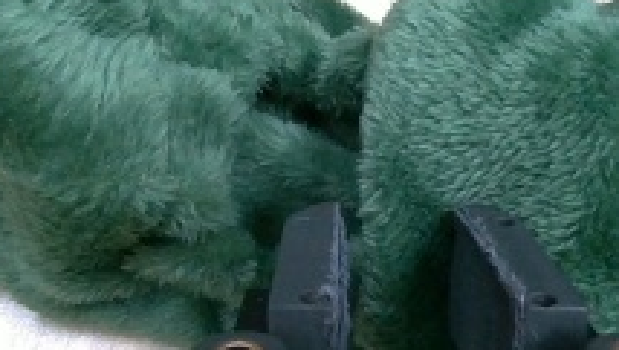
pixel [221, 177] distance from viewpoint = 122 millimeters
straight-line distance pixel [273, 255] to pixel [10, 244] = 51 millimeters
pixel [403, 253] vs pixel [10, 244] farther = pixel [10, 244]
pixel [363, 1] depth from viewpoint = 184 millimeters
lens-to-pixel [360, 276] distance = 103 millimeters
